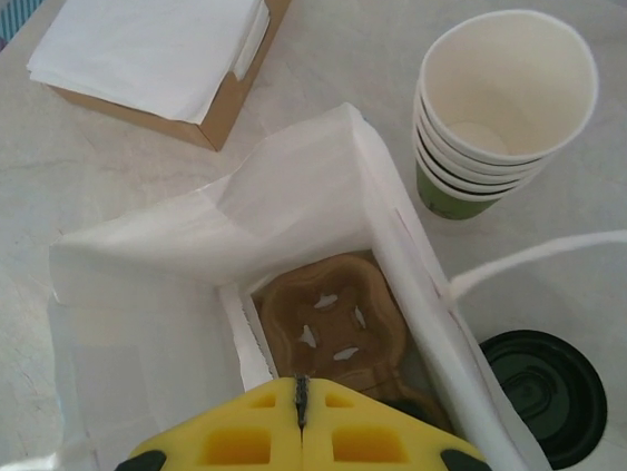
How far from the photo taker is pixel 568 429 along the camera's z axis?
0.969 ft

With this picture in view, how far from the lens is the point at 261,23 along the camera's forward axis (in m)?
0.427

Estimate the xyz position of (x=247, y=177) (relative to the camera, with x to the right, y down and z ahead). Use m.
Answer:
(-0.023, -0.020, 0.150)

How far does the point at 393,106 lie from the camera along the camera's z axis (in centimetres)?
42.7

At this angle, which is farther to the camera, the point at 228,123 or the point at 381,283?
the point at 228,123

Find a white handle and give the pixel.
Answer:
(545, 255)

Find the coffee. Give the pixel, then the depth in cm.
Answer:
(531, 388), 31.2 cm

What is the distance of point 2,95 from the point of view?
50.1 cm

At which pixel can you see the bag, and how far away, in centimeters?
(144,304), 19.6 centimeters

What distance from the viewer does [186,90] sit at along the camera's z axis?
15.47 inches

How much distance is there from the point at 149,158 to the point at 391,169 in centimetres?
38.3

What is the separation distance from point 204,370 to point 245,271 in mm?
69

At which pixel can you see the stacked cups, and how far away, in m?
(500,114), 0.277 m

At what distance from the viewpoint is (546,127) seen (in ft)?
0.815

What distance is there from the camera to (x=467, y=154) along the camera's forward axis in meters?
0.241

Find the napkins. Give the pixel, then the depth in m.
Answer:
(155,26), 0.415 m

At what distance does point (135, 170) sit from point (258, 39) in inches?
7.27

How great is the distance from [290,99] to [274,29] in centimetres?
8.1

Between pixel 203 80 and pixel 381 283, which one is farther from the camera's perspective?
pixel 203 80

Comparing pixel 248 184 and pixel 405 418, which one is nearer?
pixel 405 418

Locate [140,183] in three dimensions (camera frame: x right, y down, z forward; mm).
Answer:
(-179, -54, 447)

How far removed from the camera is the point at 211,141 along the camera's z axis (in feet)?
1.369

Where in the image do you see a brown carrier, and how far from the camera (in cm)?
(327, 326), 38.4 cm
